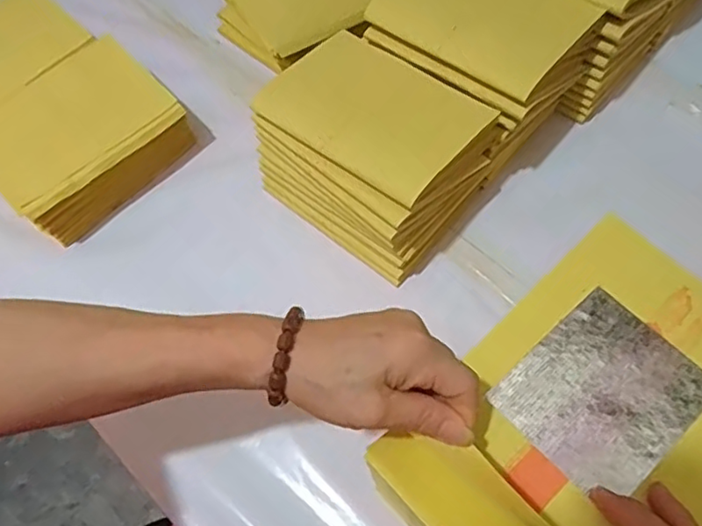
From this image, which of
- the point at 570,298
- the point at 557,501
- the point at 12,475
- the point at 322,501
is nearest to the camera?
the point at 557,501

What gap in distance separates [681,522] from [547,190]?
1.046ft

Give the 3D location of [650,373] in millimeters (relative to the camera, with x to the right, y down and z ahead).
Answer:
(179, 66, 367)

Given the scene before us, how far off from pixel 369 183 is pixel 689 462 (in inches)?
10.39

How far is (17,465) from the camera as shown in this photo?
54.46 inches

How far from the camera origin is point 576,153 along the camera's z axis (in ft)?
1.896

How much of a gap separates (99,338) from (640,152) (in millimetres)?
493

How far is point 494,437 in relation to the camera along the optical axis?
1.169 feet

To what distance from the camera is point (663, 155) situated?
0.566m

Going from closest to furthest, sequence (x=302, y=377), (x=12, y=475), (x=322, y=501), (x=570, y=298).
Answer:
(x=302, y=377), (x=570, y=298), (x=322, y=501), (x=12, y=475)

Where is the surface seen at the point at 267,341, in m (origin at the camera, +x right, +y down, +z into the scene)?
(-0.043, 0.040, 0.317)

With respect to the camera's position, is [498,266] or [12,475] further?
[12,475]

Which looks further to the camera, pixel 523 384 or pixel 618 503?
pixel 523 384

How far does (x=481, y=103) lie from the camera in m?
0.474

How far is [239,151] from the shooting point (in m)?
0.597

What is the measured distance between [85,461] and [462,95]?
50.75 inches

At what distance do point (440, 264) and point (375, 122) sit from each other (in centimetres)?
13.7

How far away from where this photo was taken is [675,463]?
34.3 cm

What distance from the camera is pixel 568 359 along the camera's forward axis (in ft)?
1.228

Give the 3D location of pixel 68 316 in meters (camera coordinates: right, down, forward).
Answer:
(-0.145, 0.028, 0.316)

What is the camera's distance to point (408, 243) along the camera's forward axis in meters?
0.483

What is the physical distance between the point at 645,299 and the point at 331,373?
0.706ft

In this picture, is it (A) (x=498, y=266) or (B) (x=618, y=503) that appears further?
(A) (x=498, y=266)
